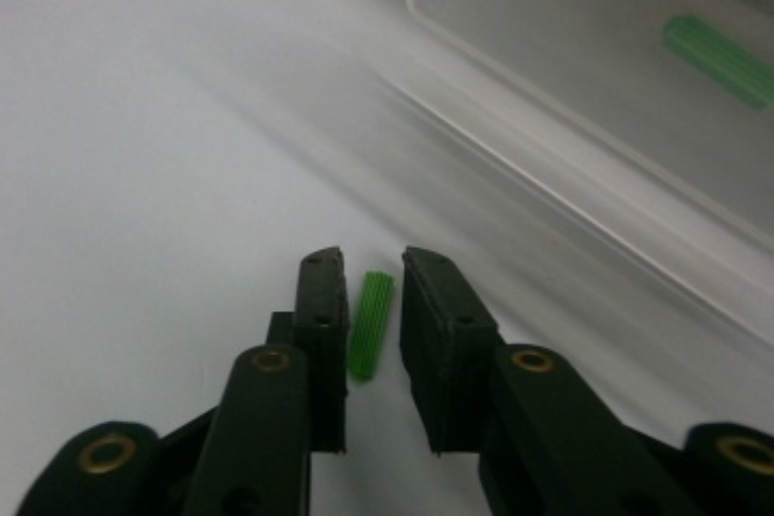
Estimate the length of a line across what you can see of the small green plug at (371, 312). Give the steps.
Physical size ≈ 2.6 cm
Endpoints: (356, 378), (381, 271)
Size in the image = √((381 - 356)² + (378 - 271)²) = 110 px
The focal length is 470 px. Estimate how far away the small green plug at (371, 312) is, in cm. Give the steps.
Distance = focal length × physical size / size in the image = 470 × 2.6 / 110 = 11.1 cm
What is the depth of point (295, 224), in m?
0.120
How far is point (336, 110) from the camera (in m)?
0.127
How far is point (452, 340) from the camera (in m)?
0.069
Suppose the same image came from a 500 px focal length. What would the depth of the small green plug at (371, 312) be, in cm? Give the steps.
Distance = focal length × physical size / size in the image = 500 × 2.6 / 110 = 11.8 cm
